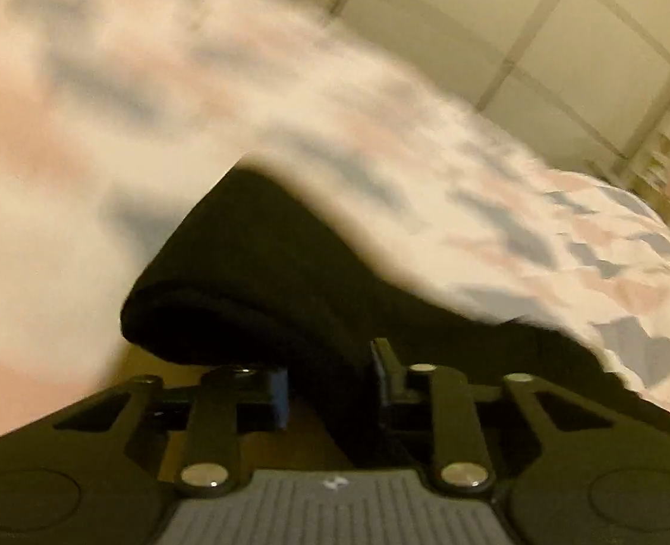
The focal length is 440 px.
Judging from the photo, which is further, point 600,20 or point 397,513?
point 600,20

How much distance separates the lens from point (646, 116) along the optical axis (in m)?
1.72

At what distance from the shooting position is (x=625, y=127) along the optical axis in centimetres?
177.6

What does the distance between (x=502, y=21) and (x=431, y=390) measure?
85.72 inches

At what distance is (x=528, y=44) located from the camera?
1.76 metres

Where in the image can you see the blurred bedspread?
(641, 278)

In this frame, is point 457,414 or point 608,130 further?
point 608,130

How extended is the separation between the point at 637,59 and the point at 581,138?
1.745 ft

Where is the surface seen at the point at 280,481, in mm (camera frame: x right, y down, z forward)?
(-8, 32, 62)

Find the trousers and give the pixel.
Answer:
(249, 278)

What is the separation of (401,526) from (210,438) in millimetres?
38

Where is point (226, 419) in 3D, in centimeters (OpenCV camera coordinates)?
(-2.1, 2.8, 8.1)

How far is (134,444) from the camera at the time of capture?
71 millimetres

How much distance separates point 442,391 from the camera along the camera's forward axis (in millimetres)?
92

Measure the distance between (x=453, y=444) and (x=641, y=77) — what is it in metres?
2.39

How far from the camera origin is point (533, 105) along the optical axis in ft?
6.20

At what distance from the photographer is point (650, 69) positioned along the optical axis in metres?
1.62

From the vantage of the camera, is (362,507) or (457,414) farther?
(457,414)

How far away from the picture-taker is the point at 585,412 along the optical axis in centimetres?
7.8
